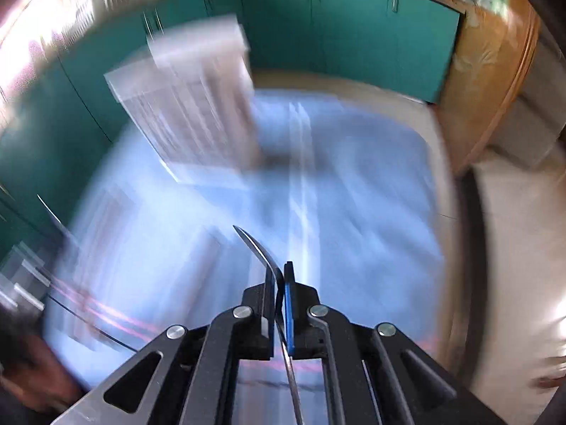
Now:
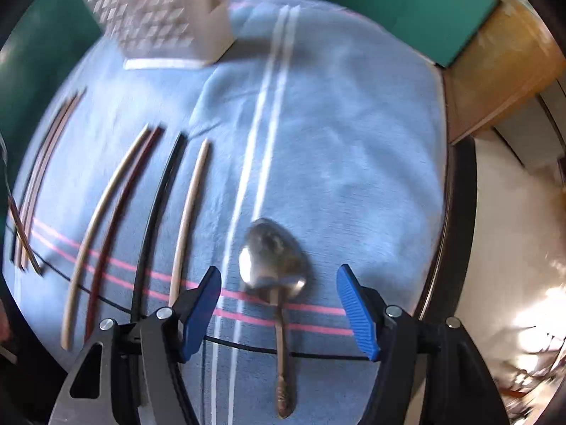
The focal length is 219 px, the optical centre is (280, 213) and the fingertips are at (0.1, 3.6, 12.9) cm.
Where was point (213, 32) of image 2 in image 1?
[247, 145]
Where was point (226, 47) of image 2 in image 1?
[256, 154]
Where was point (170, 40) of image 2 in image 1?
[209, 151]
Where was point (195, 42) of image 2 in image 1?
[232, 155]
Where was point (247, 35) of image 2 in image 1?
[269, 140]
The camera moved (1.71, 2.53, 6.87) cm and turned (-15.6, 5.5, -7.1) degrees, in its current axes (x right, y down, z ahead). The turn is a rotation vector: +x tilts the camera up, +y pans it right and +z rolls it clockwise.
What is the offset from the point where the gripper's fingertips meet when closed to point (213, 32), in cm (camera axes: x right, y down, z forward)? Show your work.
Same point in image 1: (247, 145)
Lens distortion: too large to triangulate
Depth ≈ 14.4 cm
Right of the camera ≈ -6.2 cm
Down from the camera ≈ -16.8 cm
Offset = (right, down, depth) − fingertips = (-6.2, -16.8, 14.4) − (0.1, 3.6, 12.9) = (-6.3, -20.4, 1.5) cm
If I closed now, would that point be between the fingertips? no
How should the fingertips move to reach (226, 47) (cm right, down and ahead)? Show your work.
Same point in image 1: (256, 154)
Lens distortion: too large to triangulate
Depth ≈ 17.8 cm
Right of the camera ≈ -5.7 cm
Down from the camera ≈ -17.6 cm
Offset = (right, down, depth) − fingertips = (-5.7, -17.6, 17.8) − (0.1, 3.6, 12.9) = (-5.8, -21.2, 4.9) cm
If I closed now, would that point be between the fingertips? no
